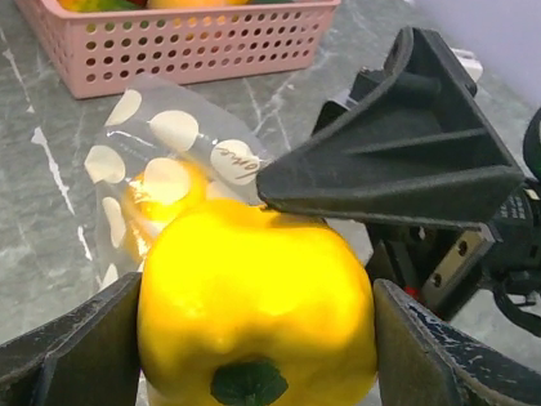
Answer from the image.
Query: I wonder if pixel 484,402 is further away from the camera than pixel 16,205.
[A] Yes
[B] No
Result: B
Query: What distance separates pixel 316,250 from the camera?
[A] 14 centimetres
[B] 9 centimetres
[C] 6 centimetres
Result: A
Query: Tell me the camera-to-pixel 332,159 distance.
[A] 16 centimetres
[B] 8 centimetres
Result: A
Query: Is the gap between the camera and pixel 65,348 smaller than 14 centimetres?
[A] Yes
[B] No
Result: A
